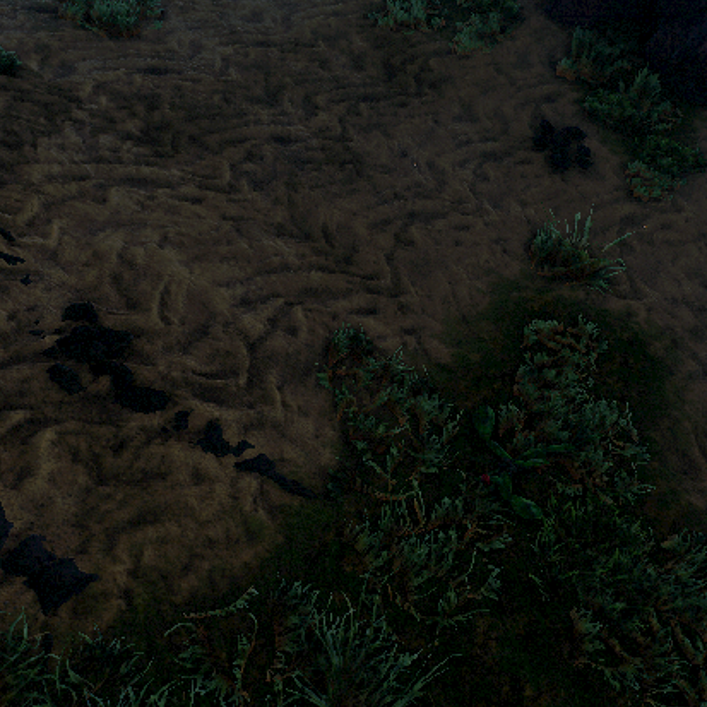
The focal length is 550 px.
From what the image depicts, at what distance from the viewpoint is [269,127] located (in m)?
4.65

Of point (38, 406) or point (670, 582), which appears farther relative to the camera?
point (670, 582)

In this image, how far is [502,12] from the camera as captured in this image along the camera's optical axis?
6.62 metres

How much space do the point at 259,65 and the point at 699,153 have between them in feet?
15.1

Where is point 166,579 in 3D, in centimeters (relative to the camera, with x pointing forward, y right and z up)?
(178, -56, -69)

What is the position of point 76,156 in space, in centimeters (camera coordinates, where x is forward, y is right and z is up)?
(363, -174, 126)

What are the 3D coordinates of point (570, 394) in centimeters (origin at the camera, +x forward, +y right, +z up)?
(311, 128, -24)

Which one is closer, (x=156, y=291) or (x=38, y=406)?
(x=38, y=406)

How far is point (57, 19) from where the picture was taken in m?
5.25

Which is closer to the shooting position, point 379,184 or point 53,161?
point 53,161

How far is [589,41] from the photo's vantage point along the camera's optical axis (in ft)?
20.3

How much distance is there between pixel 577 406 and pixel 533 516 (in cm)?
110

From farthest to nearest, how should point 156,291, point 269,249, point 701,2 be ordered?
point 701,2, point 269,249, point 156,291

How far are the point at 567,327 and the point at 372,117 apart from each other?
2.93 metres

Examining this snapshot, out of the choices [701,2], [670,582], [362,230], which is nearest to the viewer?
[670,582]

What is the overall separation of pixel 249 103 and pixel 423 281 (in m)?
2.52

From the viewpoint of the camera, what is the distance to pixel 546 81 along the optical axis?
19.5 feet

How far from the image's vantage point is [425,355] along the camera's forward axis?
10.5 ft

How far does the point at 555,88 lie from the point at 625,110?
2.72 ft

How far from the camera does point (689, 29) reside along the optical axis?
558cm

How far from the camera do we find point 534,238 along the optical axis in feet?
14.2

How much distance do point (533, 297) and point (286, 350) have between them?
1.91 m

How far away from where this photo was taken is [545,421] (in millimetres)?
2965
